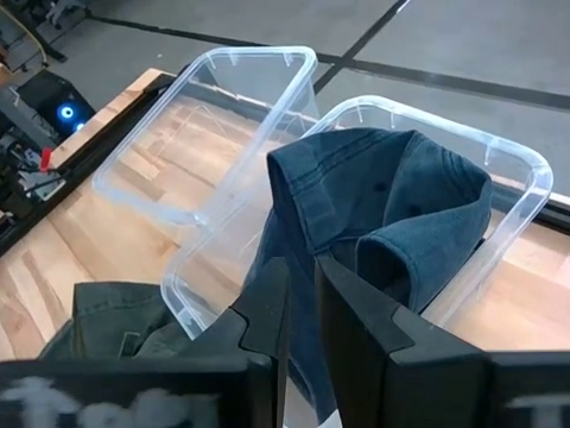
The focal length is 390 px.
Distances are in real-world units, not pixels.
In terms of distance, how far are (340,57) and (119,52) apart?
2116 mm

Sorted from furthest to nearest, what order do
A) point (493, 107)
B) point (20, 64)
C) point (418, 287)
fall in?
1. point (20, 64)
2. point (493, 107)
3. point (418, 287)

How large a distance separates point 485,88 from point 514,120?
9.26 inches

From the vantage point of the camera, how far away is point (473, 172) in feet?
0.794

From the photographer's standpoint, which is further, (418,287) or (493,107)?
(493,107)

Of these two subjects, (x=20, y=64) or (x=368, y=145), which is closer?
(x=368, y=145)

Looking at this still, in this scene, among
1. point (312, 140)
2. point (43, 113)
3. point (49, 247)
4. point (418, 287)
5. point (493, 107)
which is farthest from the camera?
point (43, 113)

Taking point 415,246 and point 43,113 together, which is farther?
point 43,113

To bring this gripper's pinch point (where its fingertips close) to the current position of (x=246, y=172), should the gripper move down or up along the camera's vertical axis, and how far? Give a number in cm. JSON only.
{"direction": "up", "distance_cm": 5.7}

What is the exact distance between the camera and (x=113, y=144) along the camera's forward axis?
2.388ft

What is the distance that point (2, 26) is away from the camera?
12.304 ft

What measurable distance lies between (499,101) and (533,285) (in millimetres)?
1536

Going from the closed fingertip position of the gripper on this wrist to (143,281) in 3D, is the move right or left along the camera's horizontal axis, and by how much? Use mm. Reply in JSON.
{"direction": "left", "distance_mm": 197}

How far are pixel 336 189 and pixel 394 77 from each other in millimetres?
1788

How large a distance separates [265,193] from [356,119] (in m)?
0.107

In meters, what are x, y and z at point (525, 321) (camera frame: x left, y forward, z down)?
(-0.209, 0.342, 0.094)

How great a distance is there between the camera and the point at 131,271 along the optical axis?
1.739 feet

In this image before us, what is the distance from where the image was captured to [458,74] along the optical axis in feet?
5.916

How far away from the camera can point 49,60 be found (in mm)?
3782

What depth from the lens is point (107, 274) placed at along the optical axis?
1.776ft

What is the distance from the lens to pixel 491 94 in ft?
5.476

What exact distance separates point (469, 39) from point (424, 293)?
2099 mm

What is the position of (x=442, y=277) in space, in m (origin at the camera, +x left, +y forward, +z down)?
(-0.087, 0.219, 0.035)

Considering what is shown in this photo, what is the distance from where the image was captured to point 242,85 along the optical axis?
1.839 ft

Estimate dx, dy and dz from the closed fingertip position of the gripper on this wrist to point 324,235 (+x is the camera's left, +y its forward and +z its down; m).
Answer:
(-0.027, 0.220, 0.000)

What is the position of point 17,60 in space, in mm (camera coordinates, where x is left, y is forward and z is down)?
(2804, 3909, -1611)

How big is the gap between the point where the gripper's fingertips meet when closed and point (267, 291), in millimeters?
29
